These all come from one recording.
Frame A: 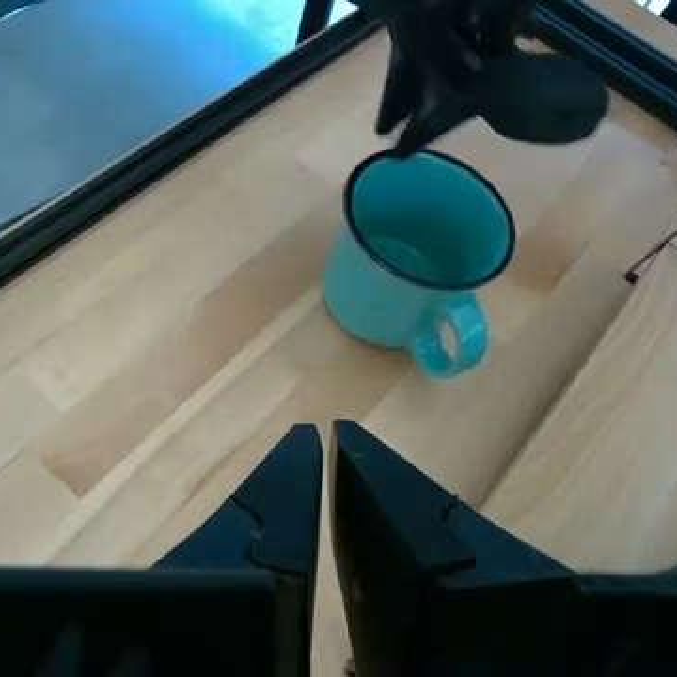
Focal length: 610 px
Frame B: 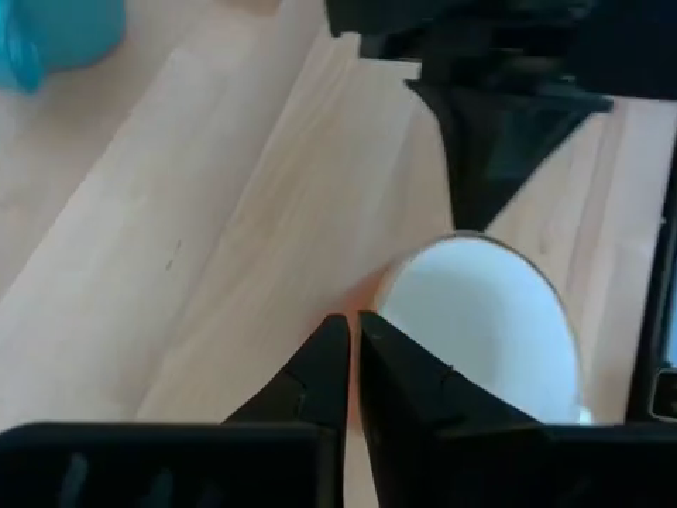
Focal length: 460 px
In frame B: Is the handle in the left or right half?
Left

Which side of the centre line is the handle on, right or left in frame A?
Right

